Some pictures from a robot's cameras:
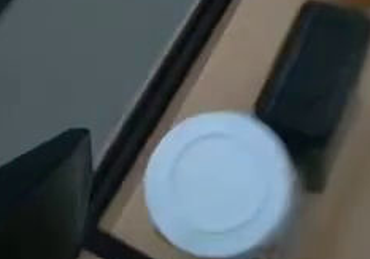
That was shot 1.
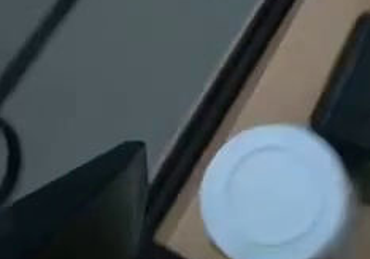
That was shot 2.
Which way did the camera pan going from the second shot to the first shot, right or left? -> right
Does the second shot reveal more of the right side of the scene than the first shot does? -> no
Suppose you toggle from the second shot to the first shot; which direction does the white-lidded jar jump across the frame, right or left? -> left
